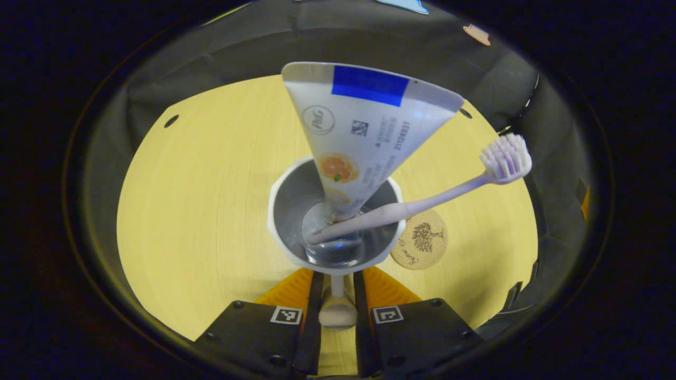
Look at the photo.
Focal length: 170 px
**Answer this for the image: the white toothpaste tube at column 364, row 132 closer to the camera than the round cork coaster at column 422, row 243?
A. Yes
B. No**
A. Yes

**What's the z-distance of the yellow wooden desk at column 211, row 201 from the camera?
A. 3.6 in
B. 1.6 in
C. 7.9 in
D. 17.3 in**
C. 7.9 in

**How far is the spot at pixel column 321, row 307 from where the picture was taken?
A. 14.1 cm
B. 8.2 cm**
B. 8.2 cm

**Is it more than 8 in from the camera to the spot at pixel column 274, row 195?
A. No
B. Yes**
A. No

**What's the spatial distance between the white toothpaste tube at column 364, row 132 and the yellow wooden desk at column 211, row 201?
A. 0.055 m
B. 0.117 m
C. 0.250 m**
C. 0.250 m

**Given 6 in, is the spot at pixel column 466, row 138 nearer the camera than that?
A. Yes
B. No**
B. No

